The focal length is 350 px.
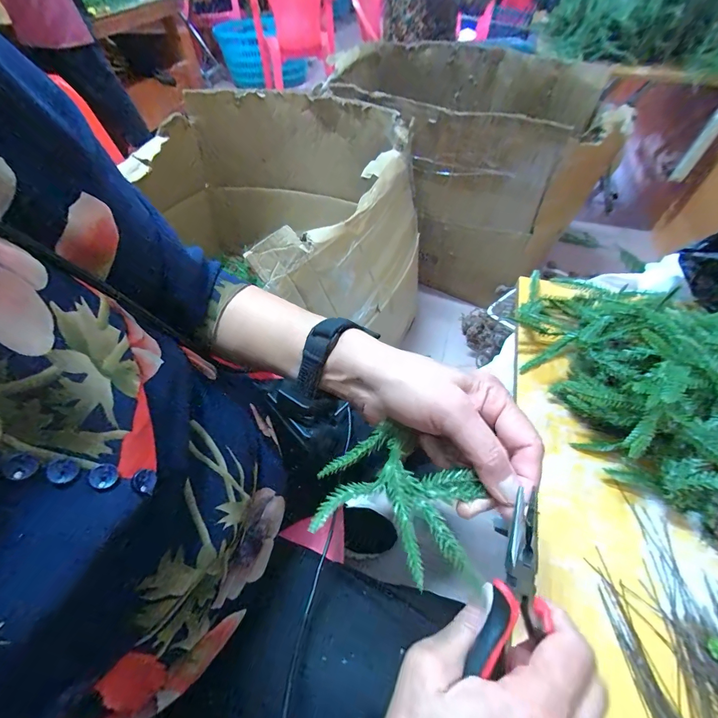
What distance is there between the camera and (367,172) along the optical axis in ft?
2.43

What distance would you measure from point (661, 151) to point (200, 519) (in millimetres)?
2060

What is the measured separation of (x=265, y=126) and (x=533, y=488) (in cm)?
122.5

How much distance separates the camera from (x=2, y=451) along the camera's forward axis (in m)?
0.15

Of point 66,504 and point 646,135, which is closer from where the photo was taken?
point 66,504

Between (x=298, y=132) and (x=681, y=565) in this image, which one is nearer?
(x=681, y=565)

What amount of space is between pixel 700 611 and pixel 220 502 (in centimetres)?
35.3

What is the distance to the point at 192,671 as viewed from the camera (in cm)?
26.0

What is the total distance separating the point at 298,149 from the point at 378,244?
0.43 metres

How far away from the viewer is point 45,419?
162 millimetres

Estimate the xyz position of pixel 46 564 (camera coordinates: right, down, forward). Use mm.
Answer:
(-152, 100, 168)

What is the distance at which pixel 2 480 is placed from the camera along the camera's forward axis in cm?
15.1

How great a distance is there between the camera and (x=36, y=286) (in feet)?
0.52

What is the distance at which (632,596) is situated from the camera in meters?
0.25

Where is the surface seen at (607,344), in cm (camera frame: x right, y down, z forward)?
(22.4, -1.3, 31.1)

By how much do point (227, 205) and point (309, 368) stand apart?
43.04 inches

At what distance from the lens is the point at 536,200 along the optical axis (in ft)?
2.82

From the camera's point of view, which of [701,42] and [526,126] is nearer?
[526,126]

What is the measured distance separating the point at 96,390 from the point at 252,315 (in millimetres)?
140

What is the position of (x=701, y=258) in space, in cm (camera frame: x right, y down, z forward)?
(36.6, -10.8, 37.0)

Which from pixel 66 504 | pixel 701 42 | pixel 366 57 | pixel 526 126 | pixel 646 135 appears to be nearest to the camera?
pixel 66 504

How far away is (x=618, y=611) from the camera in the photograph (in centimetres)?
24.7

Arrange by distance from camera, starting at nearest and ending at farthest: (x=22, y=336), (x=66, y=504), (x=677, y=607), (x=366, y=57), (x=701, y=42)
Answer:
(x=22, y=336)
(x=66, y=504)
(x=677, y=607)
(x=701, y=42)
(x=366, y=57)
